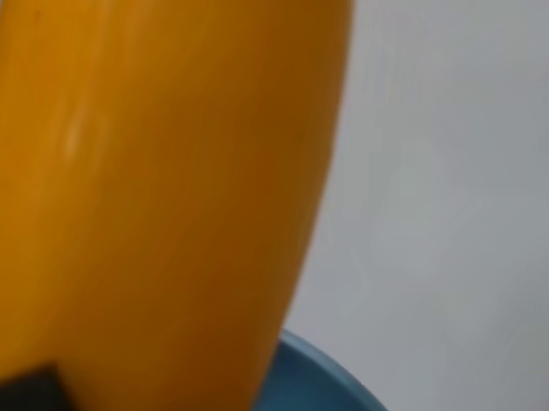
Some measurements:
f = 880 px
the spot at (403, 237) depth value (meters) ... 0.325
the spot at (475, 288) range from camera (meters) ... 0.305
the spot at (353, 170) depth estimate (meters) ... 0.352
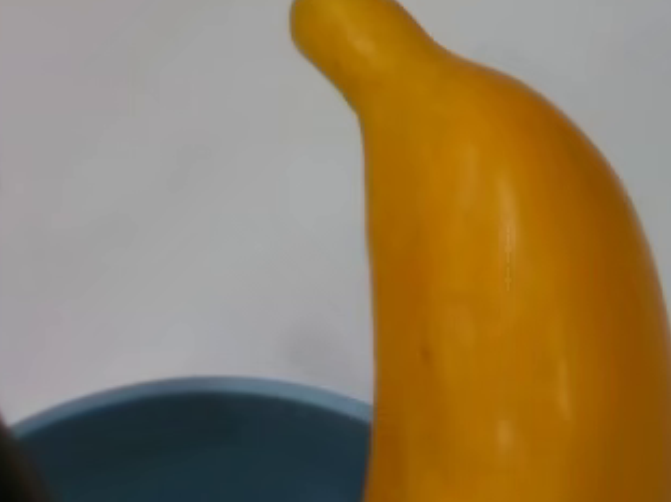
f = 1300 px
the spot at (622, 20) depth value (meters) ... 0.365
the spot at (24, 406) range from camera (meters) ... 0.363
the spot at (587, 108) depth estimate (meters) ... 0.354
